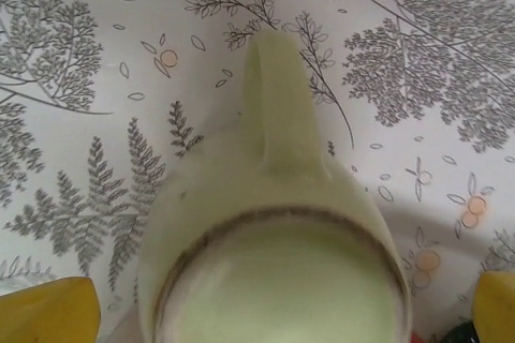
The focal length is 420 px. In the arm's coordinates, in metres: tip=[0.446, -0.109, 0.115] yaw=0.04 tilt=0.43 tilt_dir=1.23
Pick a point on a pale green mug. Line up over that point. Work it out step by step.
Pale green mug: at (279, 313)
Where the gripper would land: (285, 293)
Offset right in the picture ≈ -0.002 m
Offset up in the picture ≈ -0.003 m
Picture right, in the arm's axes = (cos(yaw), sin(yaw)) = (cos(0.04), sin(0.04)) = (0.999, 0.040)
Picture up, in the arm's axes = (-sin(yaw), cos(yaw)) = (-0.040, 0.999)
Move = offset right × picture right + offset up × picture up = -0.002 × (0.999, 0.040) + (-0.003) × (-0.040, 0.999) = (-0.002, -0.003) m
Goal = tip + move = (0.446, -0.109) + (-0.002, -0.003) = (0.444, -0.112) m
Length of the move = √((-0.002)² + (-0.003)²) = 0.004 m
Lined up before moving (within 0.02 m)? 0.004 < 0.02, so yes
